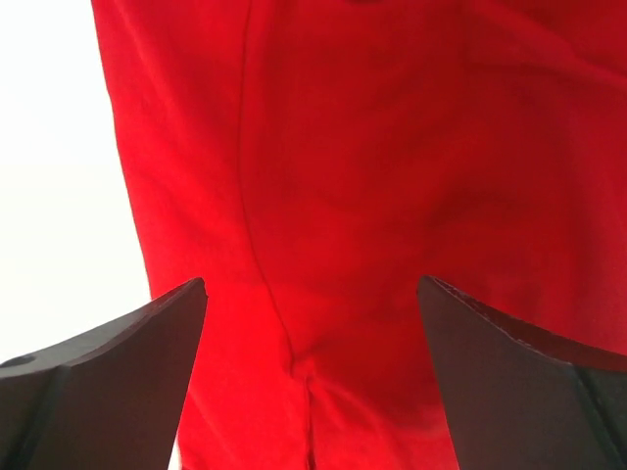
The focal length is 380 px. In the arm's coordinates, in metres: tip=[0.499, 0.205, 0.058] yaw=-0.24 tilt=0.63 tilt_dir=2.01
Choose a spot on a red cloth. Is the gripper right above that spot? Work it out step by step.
Red cloth: pixel (325, 152)
Going straight down, the gripper lands at: (344, 248)
Error right in the picture ≈ -0.010 m
Error up in the picture ≈ 0.044 m
Picture right, in the arm's axes = (cos(yaw), sin(yaw)) = (cos(-0.24), sin(-0.24)) = (0.971, -0.238)
Picture up, in the arm's axes = (-sin(yaw), cos(yaw)) = (0.238, 0.971)
Move = error right × picture right + error up × picture up = -0.010 × (0.971, -0.238) + 0.044 × (0.238, 0.971) = (0.001, 0.045) m
Target = tip + move = (0.499, 0.205) + (0.001, 0.045) = (0.500, 0.250) m
Distance to move = √(0.001² + 0.045²) = 0.045 m
Lined up (within 0.02 m)? 0.045 ≥ 0.02, so no
